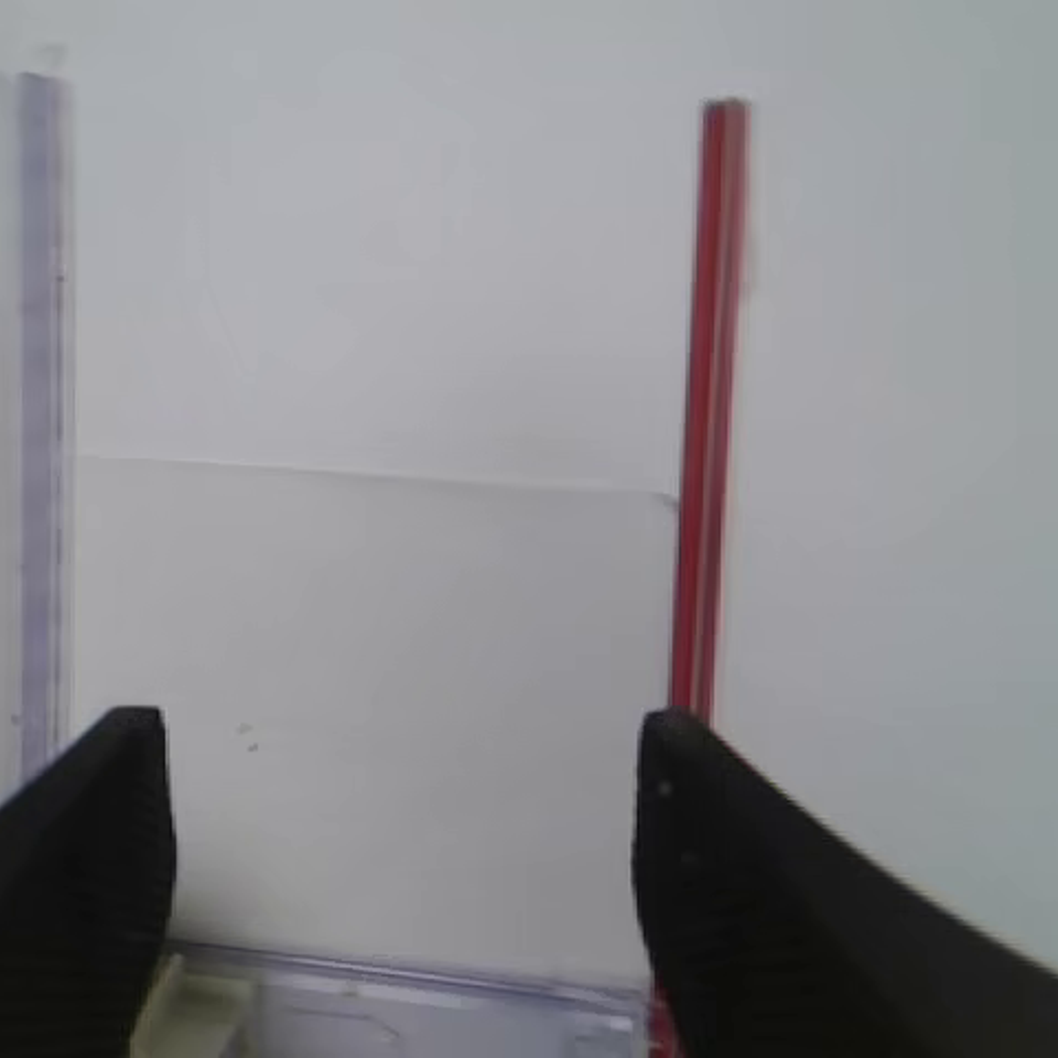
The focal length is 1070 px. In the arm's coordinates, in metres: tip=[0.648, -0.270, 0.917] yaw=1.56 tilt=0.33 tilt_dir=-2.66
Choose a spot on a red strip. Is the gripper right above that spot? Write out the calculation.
Red strip: pixel (724, 120)
Going straight down, the gripper lands at: (493, 578)
Gap right in the image ~ 0.050 m
Gap up in the image ~ 0.108 m
Image right, in the arm's axes = (cos(yaw), sin(yaw)) = (cos(1.56), sin(1.56)) = (0.011, 1.000)
Image up, in the arm's axes = (-sin(yaw), cos(yaw)) = (-1.000, 0.011)
Move = gap right * image right + gap up * image up = 0.050 * (0.011, 1.000) + 0.108 * (-1.000, 0.011) = (-0.107, 0.051) m
Goal = tip + move = (0.648, -0.270) + (-0.107, 0.051) = (0.541, -0.219) m
Length of the move = sqrt((-0.107)**2 + 0.051**2) = 0.119 m
Lined up (within 0.02 m)? 0.119 >= 0.02, so no
